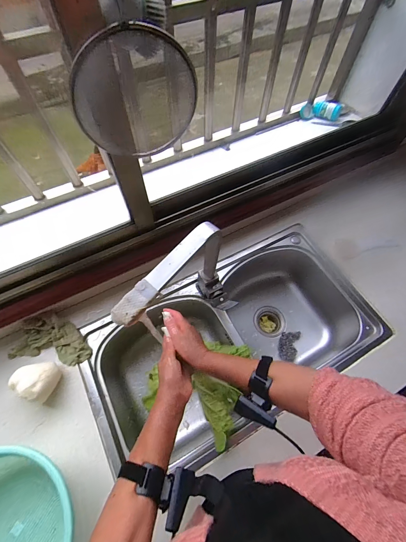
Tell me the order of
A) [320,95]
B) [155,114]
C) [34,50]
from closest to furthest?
[34,50] < [155,114] < [320,95]

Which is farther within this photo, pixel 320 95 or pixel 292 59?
pixel 320 95

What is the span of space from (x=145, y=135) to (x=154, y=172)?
12.2 cm

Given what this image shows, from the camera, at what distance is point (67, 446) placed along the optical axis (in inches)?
21.15

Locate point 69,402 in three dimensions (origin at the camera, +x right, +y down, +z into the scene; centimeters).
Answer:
(-31.1, 30.7, 58.7)

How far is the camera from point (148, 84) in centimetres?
59.9

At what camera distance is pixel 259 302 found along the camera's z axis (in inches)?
35.45

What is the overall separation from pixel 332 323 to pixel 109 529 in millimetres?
758

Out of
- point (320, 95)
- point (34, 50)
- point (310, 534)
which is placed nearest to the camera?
point (310, 534)

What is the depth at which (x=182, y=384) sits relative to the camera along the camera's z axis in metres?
0.47

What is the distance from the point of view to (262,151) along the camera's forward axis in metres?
0.81

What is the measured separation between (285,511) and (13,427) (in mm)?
609

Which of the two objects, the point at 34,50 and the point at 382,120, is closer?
the point at 34,50

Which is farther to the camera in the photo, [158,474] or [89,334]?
[89,334]

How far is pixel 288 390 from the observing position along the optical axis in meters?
0.39

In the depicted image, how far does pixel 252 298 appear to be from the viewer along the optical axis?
89.6 cm

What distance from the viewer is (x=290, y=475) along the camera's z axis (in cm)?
26.8

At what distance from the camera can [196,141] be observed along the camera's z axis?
796 millimetres

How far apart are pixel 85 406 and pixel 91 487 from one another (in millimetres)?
150

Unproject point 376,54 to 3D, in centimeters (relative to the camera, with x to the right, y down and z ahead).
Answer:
(51.5, -64.2, 74.6)

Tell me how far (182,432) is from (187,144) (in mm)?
865

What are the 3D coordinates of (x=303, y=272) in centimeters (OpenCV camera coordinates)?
(35.5, 0.6, 88.4)

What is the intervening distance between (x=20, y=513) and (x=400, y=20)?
1.43 m
